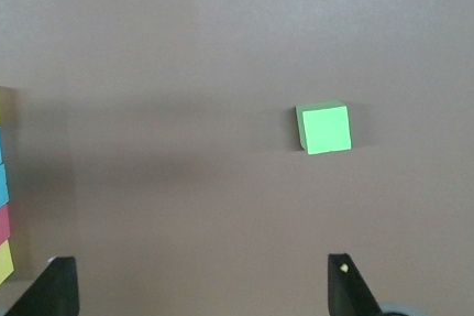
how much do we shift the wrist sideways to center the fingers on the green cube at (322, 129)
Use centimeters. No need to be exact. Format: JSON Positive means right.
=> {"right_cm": 13}
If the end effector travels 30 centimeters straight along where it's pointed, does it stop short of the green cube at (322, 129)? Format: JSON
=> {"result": true}
